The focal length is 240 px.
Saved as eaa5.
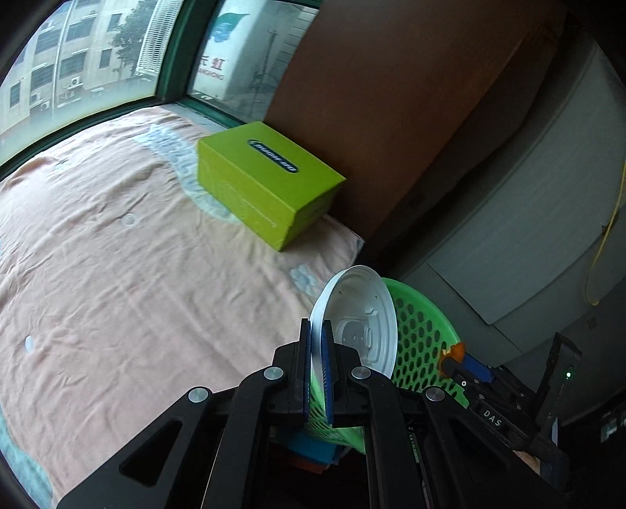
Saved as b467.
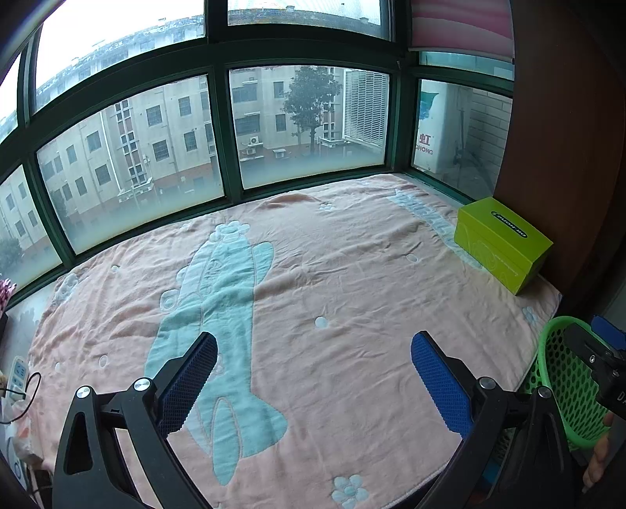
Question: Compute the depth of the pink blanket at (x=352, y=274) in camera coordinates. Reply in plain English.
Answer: Maybe 42.7 centimetres.

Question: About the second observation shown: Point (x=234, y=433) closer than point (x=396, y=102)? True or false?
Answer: True.

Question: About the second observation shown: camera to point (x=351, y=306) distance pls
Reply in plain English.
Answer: Point (x=351, y=306) sits about 37.1 centimetres away.

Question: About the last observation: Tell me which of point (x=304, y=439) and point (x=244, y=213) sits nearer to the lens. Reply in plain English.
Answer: That would be point (x=304, y=439).

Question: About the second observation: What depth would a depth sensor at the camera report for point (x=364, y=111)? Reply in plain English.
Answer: Maybe 70.3 centimetres.

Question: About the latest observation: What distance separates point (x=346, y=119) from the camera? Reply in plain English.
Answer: Somewhere near 70.0 centimetres.

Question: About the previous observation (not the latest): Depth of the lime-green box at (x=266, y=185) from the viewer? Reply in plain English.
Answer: Estimated at 29.8 centimetres.

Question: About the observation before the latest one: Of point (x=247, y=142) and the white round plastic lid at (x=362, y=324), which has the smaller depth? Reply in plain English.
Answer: That would be the white round plastic lid at (x=362, y=324).

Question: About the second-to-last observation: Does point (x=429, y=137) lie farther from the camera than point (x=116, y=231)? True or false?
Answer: True.

